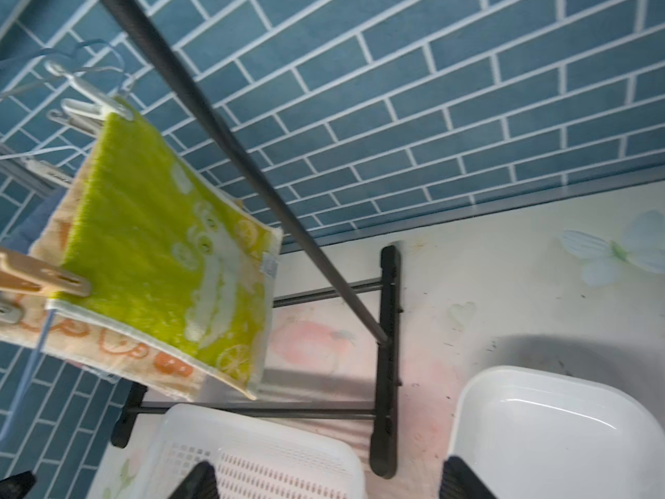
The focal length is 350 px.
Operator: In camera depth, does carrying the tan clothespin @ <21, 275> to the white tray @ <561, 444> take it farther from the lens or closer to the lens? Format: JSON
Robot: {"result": "farther"}
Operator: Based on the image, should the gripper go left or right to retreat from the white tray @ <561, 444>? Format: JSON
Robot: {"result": "left"}
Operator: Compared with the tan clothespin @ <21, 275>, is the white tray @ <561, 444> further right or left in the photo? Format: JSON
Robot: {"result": "right"}
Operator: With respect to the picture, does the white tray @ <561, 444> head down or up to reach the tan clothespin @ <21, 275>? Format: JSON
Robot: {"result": "up"}
